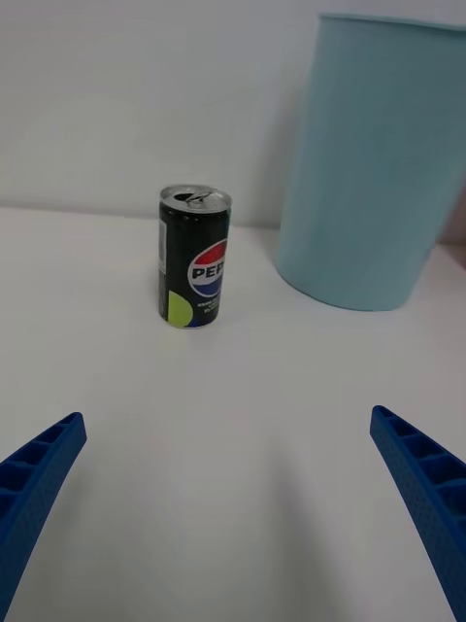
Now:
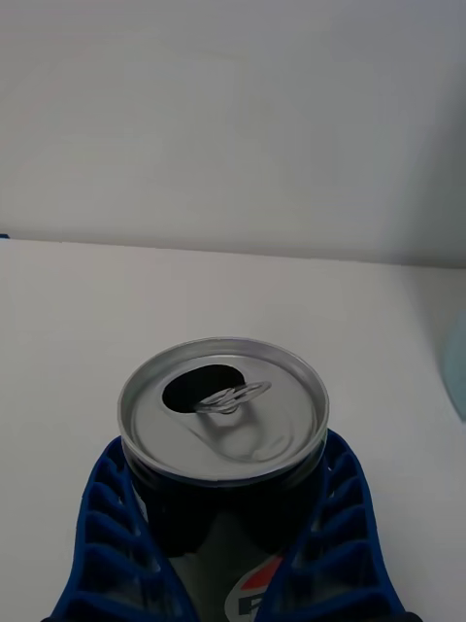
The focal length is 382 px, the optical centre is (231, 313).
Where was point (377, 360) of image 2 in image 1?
[243, 263]
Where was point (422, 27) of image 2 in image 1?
[254, 99]
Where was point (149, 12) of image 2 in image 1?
[110, 64]
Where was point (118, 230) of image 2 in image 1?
[62, 202]
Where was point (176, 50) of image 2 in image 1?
[124, 87]
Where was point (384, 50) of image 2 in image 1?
[237, 106]
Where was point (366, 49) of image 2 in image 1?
[229, 104]
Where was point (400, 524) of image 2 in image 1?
[260, 312]
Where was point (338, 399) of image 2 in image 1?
[225, 277]
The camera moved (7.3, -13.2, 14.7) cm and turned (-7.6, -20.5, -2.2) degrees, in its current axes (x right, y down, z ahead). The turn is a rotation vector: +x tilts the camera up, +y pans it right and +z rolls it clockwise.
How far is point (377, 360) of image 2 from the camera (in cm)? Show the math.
Match in image 1: (243, 263)
Lens distortion: small
Without the rotation = (243, 263) rotated by (7.6, 20.5, 2.2) degrees = (394, 207)
Parallax in y = 207 - 360 = -153 px
Pixels from centre = 207 - 313 = -106 px
Depth = (focal length * move down - pixels from centre * move ahead) / parallax = (382 * (-13.2) - (-106) * 14.7) / (-153) = (-5042.4 - (-1558.2)) / (-153) = -3484.2 / (-153) = 22.8 cm
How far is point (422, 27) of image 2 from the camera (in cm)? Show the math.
Match in image 1: (254, 99)
Lens distortion: small
Without the rotation = (254, 99) rotated by (7.6, 20.5, 2.2) degrees = (422, 3)
Parallax in y = 3 - 27 = -24 px
Pixels from centre = 3 - 313 = -310 px
Depth = (focal length * move down - pixels from centre * move ahead) / parallax = (382 * (-13.2) - (-310) * 14.7) / (-24) = (-5042.4 - (-4557)) / (-24) = -485.4 / (-24) = 20.2 cm
